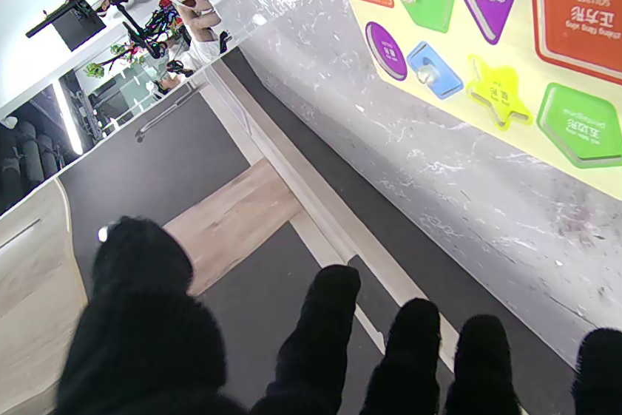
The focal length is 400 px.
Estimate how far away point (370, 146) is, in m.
0.537
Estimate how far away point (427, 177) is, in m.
0.439
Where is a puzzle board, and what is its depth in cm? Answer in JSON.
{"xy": [533, 59], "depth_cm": 18.9}
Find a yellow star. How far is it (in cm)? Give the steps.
Position in the image: (494, 85)
Edge pixels: (485, 63), (508, 128)
Span in the image = sqrt((508 - 485)**2 + (128 - 63)**2) = 69 px
Actual span ~ 4.2 cm
Depth = focal length * actual span / span in the image = 400 * 4.2 / 69 = 24.3 cm
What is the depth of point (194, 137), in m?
0.949
